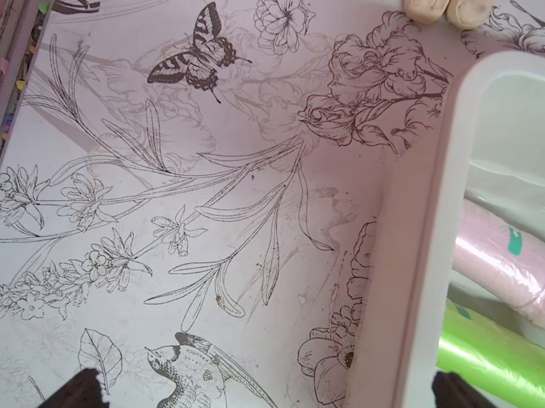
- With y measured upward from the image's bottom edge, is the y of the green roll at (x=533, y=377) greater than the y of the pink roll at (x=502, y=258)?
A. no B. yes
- A
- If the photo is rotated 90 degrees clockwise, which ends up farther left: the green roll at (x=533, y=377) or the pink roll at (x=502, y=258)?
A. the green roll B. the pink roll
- A
